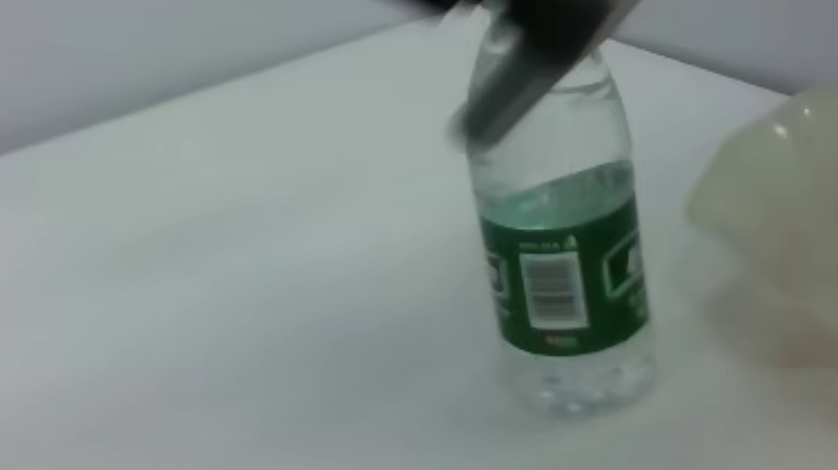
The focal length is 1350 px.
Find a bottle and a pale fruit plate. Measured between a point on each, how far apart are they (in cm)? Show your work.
Bottle: pixel (556, 194), depth ≈ 47.7 cm
Pale fruit plate: pixel (787, 194), depth ≈ 58.3 cm
Offset in the image plane ≈ 11.1 cm
Depth offset = 58.3 - 47.7 = 10.6 cm
Straight-line distance = √(offset in the image plane² + depth offset²) = √(11.1² + 10.6²) = 15.3 cm
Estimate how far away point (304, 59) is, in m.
0.991
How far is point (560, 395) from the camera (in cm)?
51.2
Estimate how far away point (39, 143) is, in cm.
93.4
